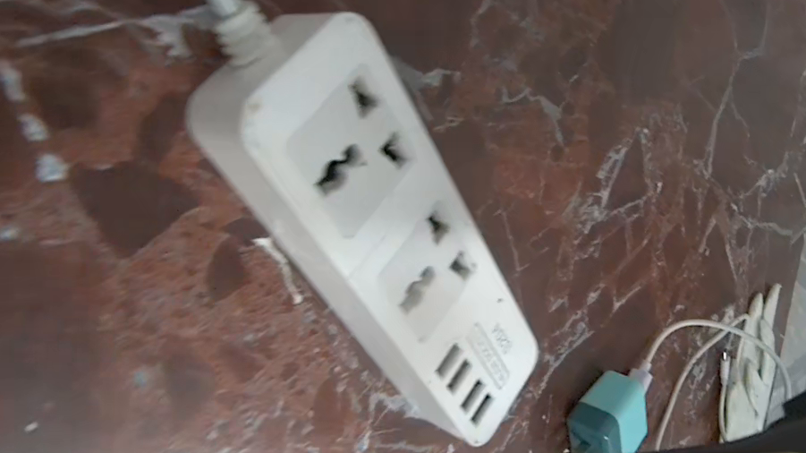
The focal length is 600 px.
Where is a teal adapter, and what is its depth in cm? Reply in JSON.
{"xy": [607, 417], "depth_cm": 32.9}
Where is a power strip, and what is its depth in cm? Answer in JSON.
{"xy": [309, 126], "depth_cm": 15.9}
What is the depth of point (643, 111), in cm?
34.2
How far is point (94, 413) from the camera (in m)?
0.164
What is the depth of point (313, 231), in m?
0.165
